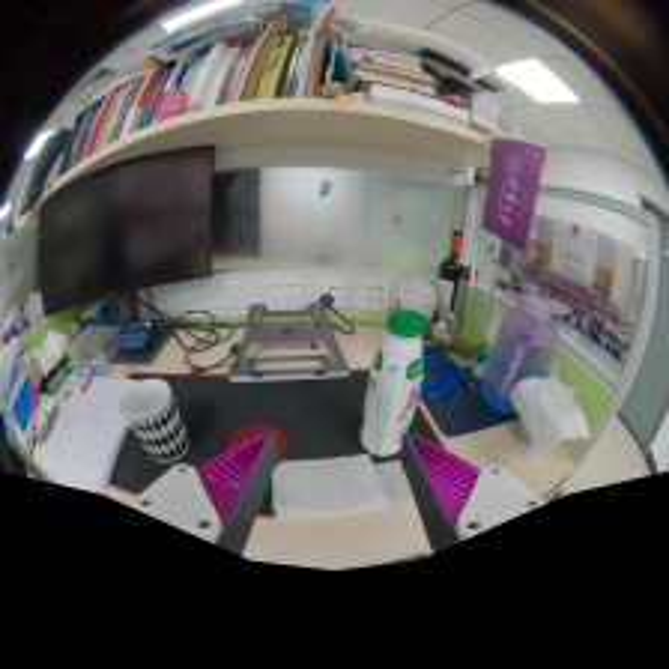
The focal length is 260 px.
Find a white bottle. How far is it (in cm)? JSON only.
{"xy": [392, 389], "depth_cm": 26.9}
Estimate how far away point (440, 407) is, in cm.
40.9
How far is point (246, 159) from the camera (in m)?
0.518
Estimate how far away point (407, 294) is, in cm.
66.1
